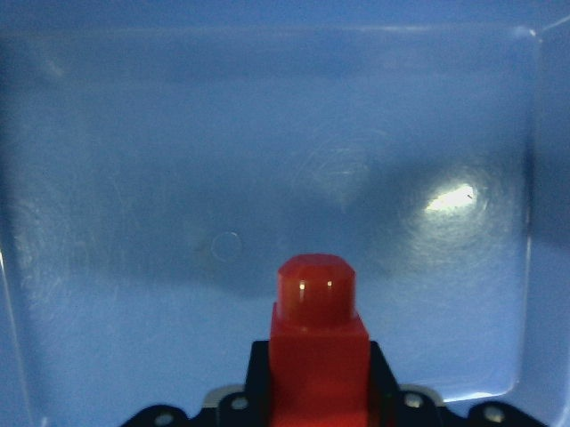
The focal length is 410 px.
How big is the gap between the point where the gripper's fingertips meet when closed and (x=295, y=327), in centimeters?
3.5

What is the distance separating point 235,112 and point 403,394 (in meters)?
0.150

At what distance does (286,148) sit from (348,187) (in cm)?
4.0

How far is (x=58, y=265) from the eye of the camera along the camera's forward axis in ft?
0.690

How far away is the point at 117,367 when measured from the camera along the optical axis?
8.82 inches

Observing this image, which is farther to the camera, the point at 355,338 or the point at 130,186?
the point at 130,186

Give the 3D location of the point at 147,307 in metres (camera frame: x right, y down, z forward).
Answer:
(-0.076, 0.050, 0.220)

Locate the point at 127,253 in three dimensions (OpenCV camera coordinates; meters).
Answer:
(-0.084, 0.021, 0.214)

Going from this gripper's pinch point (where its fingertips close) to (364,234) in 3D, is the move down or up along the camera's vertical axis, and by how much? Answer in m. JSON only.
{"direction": "up", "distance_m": 0.047}

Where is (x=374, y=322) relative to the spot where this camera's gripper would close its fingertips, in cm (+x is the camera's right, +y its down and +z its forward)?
(3.8, 0.5, 7.7)

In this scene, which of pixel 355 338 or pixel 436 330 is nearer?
pixel 355 338

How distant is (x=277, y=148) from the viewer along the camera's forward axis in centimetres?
21.4

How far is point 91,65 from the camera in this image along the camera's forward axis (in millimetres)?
196

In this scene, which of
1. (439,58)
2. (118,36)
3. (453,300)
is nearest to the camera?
(118,36)

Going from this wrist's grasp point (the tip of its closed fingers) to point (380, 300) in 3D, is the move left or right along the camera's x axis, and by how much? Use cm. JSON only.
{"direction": "right", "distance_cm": 4.1}

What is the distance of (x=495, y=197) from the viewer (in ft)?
0.767

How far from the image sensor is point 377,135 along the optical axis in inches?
8.64

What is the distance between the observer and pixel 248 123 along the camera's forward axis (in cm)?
21.0

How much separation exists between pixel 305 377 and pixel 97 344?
141 mm

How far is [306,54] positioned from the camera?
20.8 centimetres

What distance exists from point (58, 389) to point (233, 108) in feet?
0.584

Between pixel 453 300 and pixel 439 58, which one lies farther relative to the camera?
pixel 453 300

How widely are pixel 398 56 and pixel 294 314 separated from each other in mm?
149

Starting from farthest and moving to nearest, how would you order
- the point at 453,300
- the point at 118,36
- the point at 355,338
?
the point at 453,300
the point at 118,36
the point at 355,338

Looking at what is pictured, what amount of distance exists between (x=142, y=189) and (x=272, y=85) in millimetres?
85

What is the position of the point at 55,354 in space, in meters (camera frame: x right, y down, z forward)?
(-0.124, 0.075, 0.218)

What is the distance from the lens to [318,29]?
0.675 ft
